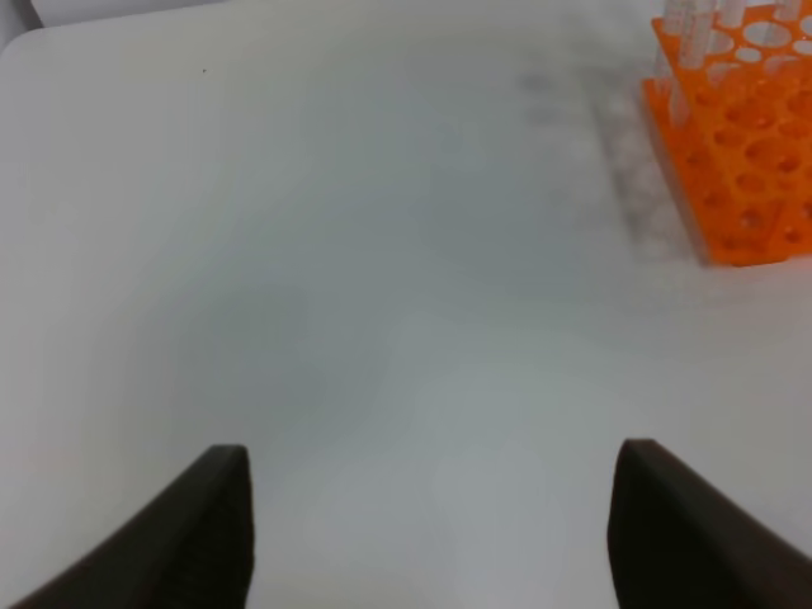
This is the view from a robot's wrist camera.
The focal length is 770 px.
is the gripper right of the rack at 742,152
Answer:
No
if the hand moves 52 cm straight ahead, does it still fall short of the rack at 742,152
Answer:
No
